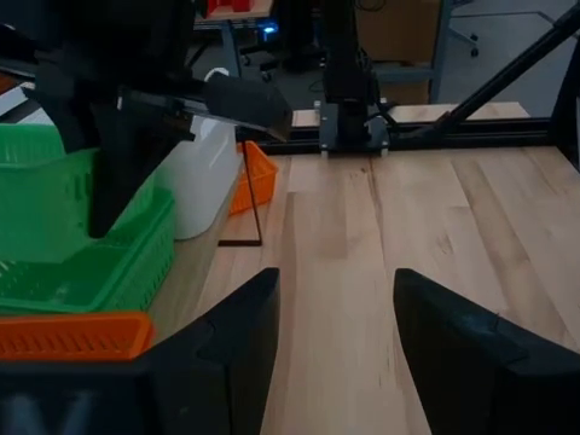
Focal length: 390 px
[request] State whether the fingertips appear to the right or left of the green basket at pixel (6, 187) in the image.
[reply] right
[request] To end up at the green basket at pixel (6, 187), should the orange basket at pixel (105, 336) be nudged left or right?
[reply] left
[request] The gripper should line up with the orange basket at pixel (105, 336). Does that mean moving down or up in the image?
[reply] down
